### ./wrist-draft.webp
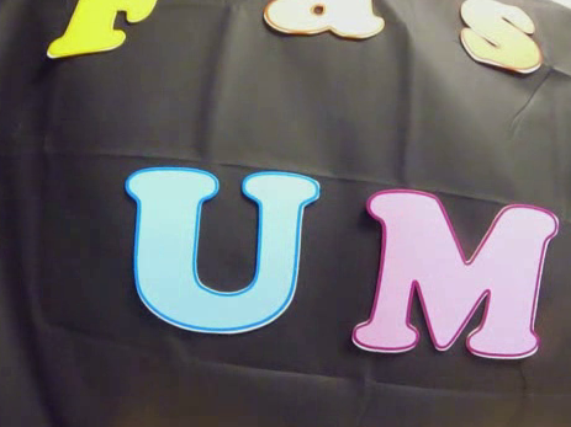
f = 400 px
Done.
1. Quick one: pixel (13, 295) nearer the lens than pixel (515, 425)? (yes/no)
no
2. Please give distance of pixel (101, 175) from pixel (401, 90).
58.1 cm
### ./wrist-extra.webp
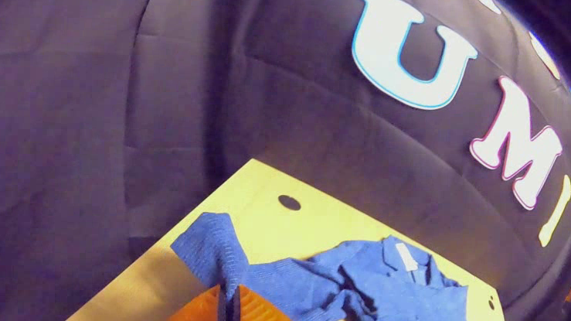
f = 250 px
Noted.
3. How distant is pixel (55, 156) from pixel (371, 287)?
67.9 cm
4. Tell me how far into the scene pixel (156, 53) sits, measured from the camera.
49.0 cm
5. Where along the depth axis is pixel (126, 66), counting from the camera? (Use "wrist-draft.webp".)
70.5 cm
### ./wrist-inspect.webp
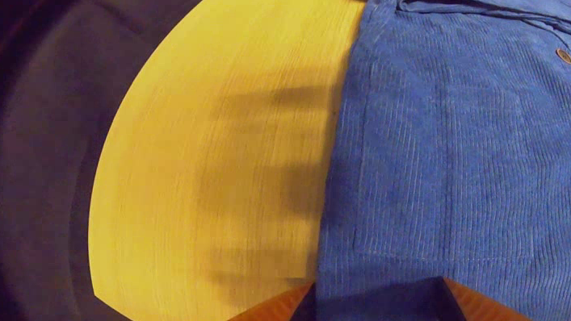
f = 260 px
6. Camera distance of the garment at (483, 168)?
12.2 cm
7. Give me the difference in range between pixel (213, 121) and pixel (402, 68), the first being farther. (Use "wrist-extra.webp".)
15.2 cm
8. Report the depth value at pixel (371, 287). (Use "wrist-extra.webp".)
31.9 cm
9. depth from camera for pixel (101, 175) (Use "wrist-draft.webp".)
69.0 cm
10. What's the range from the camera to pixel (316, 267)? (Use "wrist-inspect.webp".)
13.8 cm
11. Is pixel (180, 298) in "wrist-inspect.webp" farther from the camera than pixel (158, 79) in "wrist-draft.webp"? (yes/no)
no
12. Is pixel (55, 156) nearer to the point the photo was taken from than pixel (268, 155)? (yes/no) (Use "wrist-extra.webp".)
yes
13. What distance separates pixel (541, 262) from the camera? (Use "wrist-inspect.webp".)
8.5 cm
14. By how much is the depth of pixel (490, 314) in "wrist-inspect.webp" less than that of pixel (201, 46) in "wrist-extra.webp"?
47.8 cm
